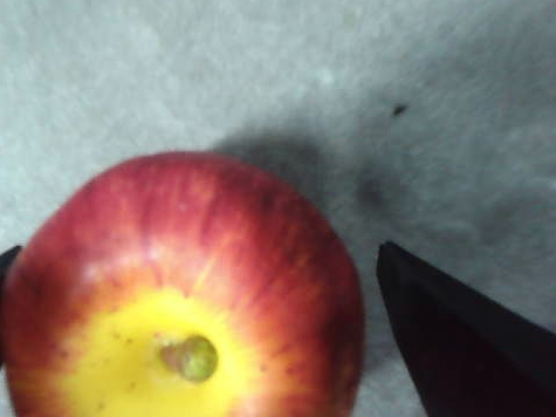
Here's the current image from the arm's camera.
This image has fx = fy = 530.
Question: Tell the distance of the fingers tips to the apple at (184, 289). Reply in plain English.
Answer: The gap from the gripper tips to the apple at (184, 289) is around 0.042 meters.

